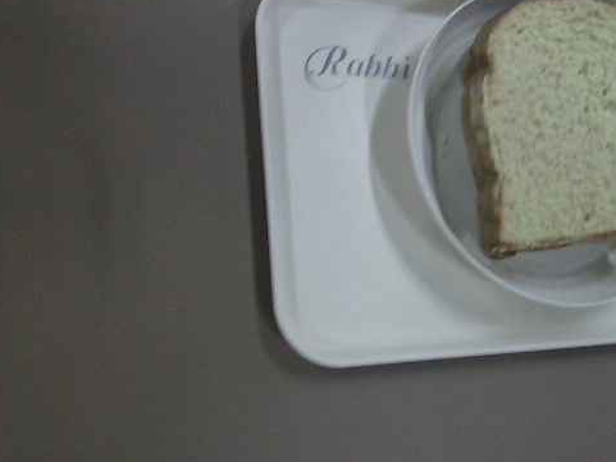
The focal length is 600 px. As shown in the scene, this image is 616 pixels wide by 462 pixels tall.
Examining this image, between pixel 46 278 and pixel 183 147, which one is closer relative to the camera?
pixel 46 278

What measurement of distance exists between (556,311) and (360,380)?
13.2 cm

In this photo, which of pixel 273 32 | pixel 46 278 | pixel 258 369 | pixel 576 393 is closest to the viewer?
pixel 46 278

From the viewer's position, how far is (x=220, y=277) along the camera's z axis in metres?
0.309

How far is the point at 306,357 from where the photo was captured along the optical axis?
30.9 centimetres

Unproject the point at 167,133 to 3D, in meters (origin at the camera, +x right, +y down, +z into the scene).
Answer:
(-0.073, -0.051, 0.313)

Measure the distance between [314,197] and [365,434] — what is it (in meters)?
0.130

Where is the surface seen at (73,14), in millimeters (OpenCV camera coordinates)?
(-120, -111, 309)

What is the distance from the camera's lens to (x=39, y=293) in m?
0.284

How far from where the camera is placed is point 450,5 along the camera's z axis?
1.217ft

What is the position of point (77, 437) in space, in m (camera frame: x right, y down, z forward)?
(-0.107, 0.096, 0.280)

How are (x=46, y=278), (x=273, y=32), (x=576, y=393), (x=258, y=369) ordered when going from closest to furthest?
(x=46, y=278)
(x=258, y=369)
(x=273, y=32)
(x=576, y=393)

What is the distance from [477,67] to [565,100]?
0.167ft

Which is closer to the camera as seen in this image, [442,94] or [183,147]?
[183,147]

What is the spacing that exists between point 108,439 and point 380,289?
6.18 inches

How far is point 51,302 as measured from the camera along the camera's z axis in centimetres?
28.5

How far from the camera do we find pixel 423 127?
1.142 feet

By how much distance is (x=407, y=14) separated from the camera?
1.186 ft

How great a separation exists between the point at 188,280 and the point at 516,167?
18.1 cm

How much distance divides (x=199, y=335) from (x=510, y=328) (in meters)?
0.180

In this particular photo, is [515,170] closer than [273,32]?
Yes

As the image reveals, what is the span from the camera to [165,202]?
307mm

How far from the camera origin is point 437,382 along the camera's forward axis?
0.333 meters
